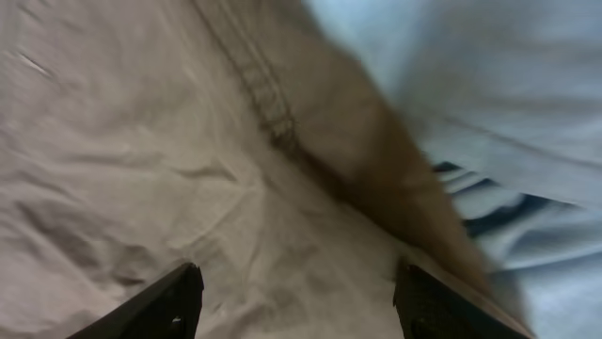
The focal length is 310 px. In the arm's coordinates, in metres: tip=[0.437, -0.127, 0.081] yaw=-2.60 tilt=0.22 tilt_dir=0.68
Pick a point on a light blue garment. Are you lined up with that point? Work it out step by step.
Light blue garment: pixel (483, 66)
Spot straight below the gripper: (332, 161)
Offset right in the image: about 0.053 m
Offset up in the image: about 0.059 m
Image right, in the arm's axes = (cos(yaw), sin(yaw)) = (cos(-2.60), sin(-2.60)) = (-0.857, -0.516)
Image up, in the arm's axes = (-sin(yaw), cos(yaw)) = (0.516, -0.857)
Move = offset right * image right + offset up * image up = 0.053 * (-0.857, -0.516) + 0.059 * (0.516, -0.857) = (-0.015, -0.078) m
Target = tip + move = (0.437, -0.127) + (-0.015, -0.078) = (0.422, -0.205) m
Length of the move = sqrt((-0.015)^2 + (-0.078)^2) = 0.079 m
Lined up (within 0.02 m)? 0.079 >= 0.02, so no
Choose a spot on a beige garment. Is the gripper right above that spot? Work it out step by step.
Beige garment: pixel (149, 184)
Spot straight below the gripper: (332, 161)
Offset right in the image: about -0.130 m
Offset up in the image: about -0.033 m
Image right, in the arm's axes = (cos(yaw), sin(yaw)) = (cos(-2.60), sin(-2.60)) = (-0.857, -0.516)
Image up, in the arm's axes = (-sin(yaw), cos(yaw)) = (0.516, -0.857)
Move = offset right * image right + offset up * image up = -0.130 * (-0.857, -0.516) + (-0.033) * (0.516, -0.857) = (0.094, 0.095) m
Target = tip + move = (0.437, -0.127) + (0.094, 0.095) = (0.531, -0.032) m
Length of the move = sqrt(0.094^2 + 0.095^2) = 0.134 m
Lined up (within 0.02 m)? 0.134 >= 0.02, so no
